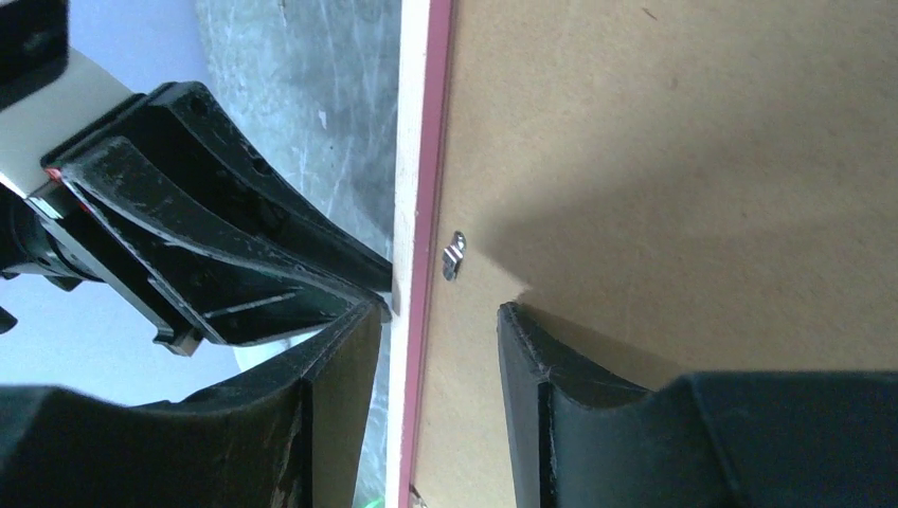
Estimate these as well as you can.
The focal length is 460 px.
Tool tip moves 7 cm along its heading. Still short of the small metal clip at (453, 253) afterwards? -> No
